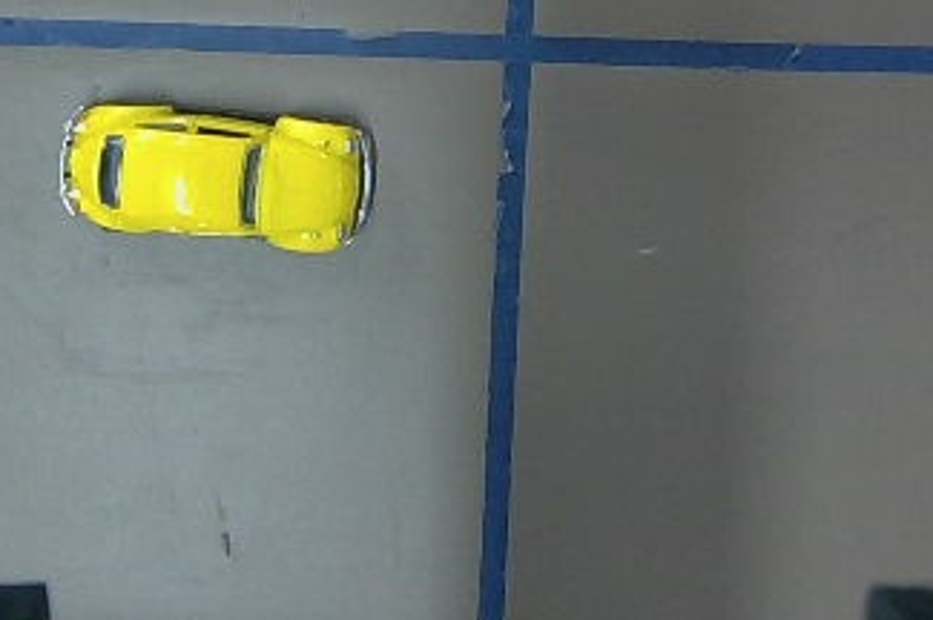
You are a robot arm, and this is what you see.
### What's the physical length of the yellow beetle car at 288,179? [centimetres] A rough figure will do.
11 centimeters, roughly.

